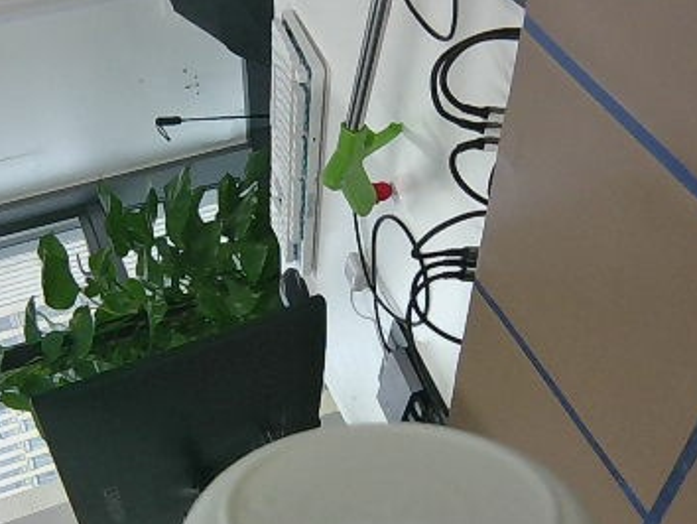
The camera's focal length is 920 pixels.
Range to the spot at pixel x=268, y=365? (Unit: cm)
99.8 cm
Range to the spot at pixel x=146, y=517? (Unit: cm)
112.9 cm
Range to the spot at pixel x=530, y=310? (Unit: cm)
68.7 cm
